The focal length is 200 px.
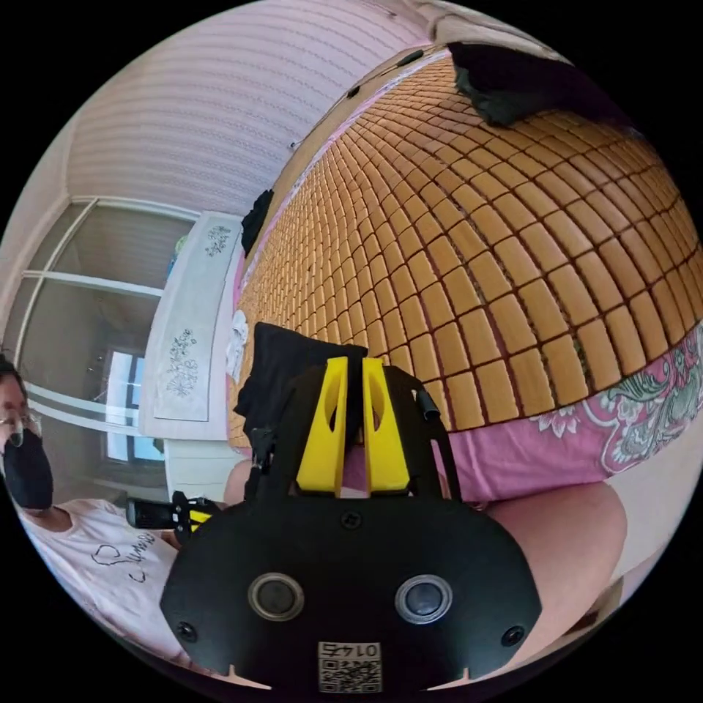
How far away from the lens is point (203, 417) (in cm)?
100.8

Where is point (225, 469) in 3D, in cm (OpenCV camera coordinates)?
(-84.2, 74.4, 111.1)

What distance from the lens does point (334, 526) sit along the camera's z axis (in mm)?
42

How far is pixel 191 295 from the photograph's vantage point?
1147 millimetres

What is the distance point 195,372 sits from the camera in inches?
41.49

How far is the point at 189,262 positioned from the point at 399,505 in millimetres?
1862

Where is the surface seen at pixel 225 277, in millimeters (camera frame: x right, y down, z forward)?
(-952, -620, 1329)

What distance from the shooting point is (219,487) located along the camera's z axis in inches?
41.29

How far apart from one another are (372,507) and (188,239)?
205.6 cm

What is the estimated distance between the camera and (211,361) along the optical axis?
1.124m

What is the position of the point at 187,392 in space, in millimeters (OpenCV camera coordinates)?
(-982, 203, 994)

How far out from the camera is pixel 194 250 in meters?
1.221

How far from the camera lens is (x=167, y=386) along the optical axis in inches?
36.85

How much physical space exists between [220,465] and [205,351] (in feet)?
2.484

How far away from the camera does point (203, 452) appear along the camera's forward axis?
1043 millimetres
